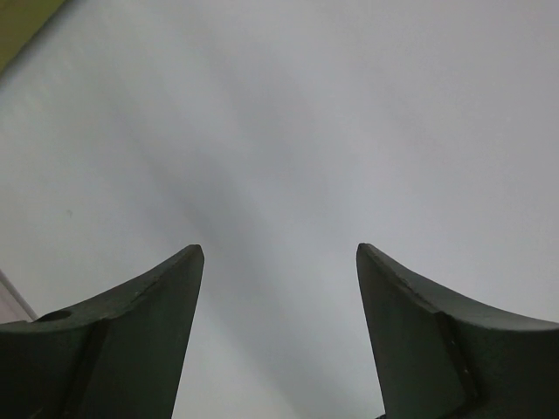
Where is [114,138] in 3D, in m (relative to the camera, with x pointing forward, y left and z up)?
(0.303, 0.151, 0.064)

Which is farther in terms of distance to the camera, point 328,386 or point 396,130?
point 328,386

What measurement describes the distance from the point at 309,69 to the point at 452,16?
0.113 metres

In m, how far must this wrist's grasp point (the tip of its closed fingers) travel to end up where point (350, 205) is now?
0.153

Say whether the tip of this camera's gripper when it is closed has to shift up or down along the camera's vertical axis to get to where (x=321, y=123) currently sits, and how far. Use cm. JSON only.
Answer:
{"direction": "up", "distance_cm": 8.9}

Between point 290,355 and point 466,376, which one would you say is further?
point 290,355

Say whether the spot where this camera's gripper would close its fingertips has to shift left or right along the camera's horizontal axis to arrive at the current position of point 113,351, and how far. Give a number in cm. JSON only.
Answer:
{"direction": "left", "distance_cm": 3.4}

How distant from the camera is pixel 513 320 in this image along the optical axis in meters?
0.066

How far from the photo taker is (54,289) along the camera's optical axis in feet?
1.114

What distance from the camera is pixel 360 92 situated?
10.67 inches

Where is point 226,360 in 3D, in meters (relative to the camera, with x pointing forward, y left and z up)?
(0.328, 0.055, -0.148)

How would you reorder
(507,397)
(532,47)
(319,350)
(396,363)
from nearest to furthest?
(507,397) < (396,363) < (532,47) < (319,350)

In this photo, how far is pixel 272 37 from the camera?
10.67 inches

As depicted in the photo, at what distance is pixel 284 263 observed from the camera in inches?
11.99

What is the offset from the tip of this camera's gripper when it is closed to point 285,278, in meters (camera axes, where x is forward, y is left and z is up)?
(0.157, -0.004, -0.044)

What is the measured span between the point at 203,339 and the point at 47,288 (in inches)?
6.69

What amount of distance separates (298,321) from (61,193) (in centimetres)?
25.5

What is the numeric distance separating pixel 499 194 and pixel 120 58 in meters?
0.337

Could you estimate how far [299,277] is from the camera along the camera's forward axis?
0.305 m

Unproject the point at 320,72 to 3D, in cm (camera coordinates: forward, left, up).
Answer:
(27.2, -3.0, 11.0)

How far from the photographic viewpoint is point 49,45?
0.295m

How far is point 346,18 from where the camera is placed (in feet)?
0.860

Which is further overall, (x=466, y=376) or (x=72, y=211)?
(x=72, y=211)

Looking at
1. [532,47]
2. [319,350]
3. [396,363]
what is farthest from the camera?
[319,350]

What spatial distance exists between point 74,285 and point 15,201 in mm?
100

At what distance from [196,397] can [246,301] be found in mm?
120

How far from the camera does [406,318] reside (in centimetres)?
9.1
